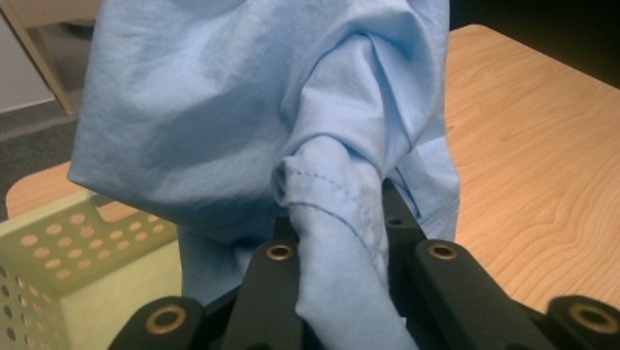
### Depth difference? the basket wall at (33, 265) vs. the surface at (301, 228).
6.2 inches.

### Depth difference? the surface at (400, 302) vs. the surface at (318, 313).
0.8 inches.

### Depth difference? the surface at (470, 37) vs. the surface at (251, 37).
20.8 inches.

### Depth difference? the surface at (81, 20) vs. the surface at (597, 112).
43.2 inches.

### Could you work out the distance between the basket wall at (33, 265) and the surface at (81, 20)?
71.6 inches.

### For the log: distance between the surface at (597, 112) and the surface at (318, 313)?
24.2 inches.

